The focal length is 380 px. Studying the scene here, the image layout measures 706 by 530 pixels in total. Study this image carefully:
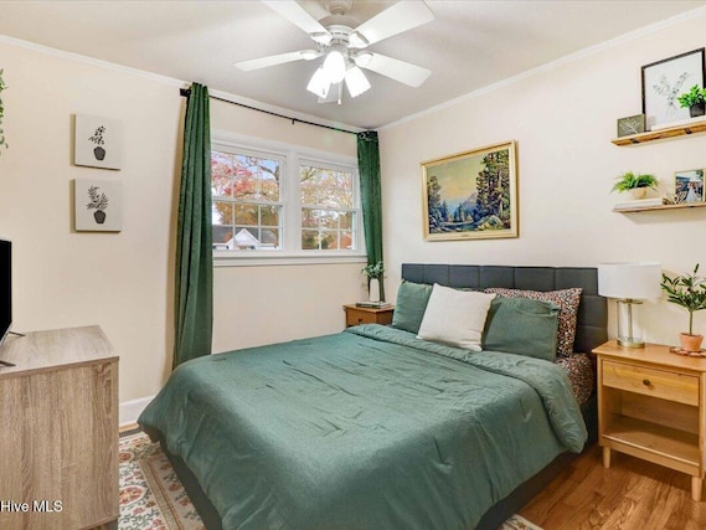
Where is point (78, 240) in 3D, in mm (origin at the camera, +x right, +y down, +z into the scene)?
(-1966, -178, 2700)

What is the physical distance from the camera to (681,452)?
208 cm

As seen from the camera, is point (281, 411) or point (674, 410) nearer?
point (281, 411)

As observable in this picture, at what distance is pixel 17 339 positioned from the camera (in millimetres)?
1838

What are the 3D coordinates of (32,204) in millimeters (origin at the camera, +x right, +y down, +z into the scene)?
(-2157, -410, 2532)

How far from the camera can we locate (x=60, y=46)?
8.36ft

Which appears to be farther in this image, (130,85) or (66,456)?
(130,85)

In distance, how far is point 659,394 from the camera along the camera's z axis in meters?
2.09

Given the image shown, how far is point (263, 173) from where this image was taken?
3684 millimetres

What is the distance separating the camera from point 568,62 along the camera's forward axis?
2.79 m

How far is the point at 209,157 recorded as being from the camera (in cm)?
312

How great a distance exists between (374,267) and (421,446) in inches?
113

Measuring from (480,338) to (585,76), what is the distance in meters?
1.98

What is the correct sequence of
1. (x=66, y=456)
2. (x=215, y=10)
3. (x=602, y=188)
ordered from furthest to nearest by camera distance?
(x=602, y=188) → (x=215, y=10) → (x=66, y=456)

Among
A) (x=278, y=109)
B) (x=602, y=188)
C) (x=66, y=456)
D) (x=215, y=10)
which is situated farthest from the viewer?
(x=278, y=109)

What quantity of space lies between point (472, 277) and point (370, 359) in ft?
4.67

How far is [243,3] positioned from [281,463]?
7.52 ft

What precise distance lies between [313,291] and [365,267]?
0.71 metres

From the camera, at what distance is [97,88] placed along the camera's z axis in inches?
109

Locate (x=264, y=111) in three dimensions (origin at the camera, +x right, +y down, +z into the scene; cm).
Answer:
(-83, -145, 357)

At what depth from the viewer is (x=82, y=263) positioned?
271 centimetres

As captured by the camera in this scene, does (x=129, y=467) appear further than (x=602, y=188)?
No

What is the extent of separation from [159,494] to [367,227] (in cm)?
300
